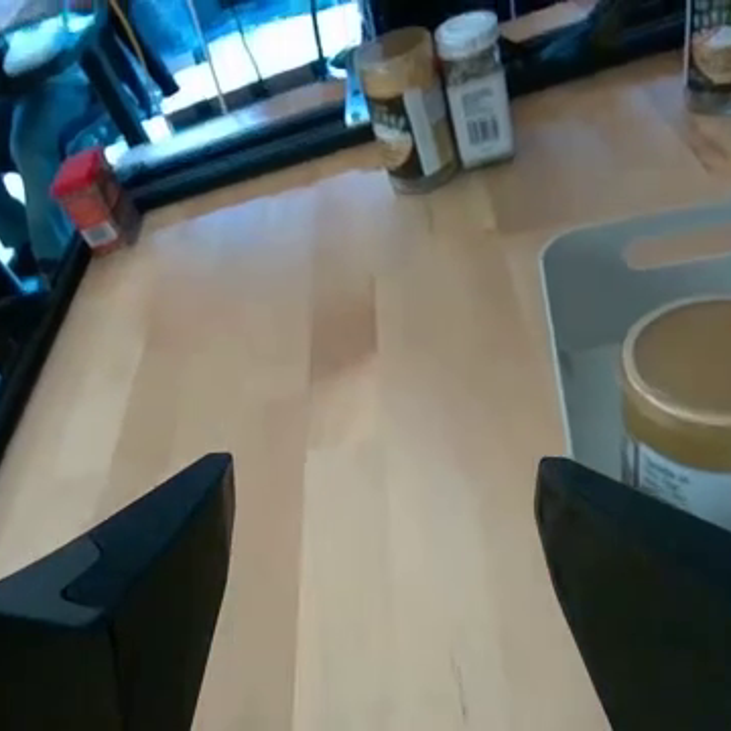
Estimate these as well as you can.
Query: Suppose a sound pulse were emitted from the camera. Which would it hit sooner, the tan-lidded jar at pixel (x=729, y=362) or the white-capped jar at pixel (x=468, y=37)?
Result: the tan-lidded jar
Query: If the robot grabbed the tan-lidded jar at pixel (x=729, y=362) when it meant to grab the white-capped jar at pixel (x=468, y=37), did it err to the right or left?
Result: right
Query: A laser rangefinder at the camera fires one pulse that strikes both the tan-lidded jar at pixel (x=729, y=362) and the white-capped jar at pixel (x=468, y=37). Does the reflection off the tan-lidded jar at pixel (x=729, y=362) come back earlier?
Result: yes
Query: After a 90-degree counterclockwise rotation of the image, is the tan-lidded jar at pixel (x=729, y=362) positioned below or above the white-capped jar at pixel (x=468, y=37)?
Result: above
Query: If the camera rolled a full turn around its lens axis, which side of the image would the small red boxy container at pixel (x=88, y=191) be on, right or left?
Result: left
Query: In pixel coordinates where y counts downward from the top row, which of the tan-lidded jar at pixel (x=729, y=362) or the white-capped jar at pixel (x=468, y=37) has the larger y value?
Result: the tan-lidded jar
